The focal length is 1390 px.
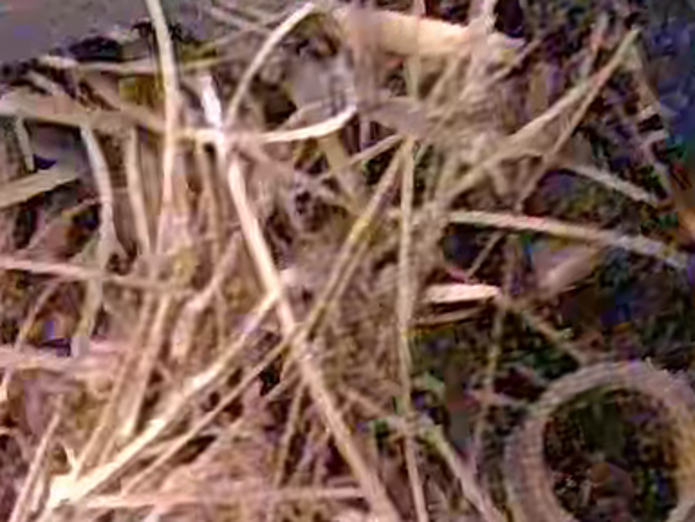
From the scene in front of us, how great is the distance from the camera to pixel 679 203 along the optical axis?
0.603 meters

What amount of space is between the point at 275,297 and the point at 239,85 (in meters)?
0.104

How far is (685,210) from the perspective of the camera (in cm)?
60.4

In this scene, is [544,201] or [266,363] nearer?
[266,363]

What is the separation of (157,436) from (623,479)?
0.185 metres

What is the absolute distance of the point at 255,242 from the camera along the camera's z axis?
1.820 feet

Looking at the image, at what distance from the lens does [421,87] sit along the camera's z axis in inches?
22.09

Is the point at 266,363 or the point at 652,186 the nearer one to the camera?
the point at 266,363

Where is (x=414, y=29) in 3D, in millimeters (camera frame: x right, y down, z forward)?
(27, -94, 571)

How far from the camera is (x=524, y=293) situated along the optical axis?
1.888ft

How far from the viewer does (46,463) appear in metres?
0.546

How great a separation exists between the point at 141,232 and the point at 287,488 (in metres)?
0.123

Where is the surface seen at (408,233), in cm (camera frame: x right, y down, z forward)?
(2.4, -1.1, 54.8)

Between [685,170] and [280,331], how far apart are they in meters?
0.195

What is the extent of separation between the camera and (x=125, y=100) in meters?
0.592

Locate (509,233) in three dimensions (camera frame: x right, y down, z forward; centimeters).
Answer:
(6.6, -1.1, 58.0)

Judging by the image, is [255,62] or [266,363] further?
[255,62]

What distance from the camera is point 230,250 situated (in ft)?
1.836

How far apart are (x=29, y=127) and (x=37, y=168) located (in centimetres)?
1.9

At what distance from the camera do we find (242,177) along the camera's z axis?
565 millimetres

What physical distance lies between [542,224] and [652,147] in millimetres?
65
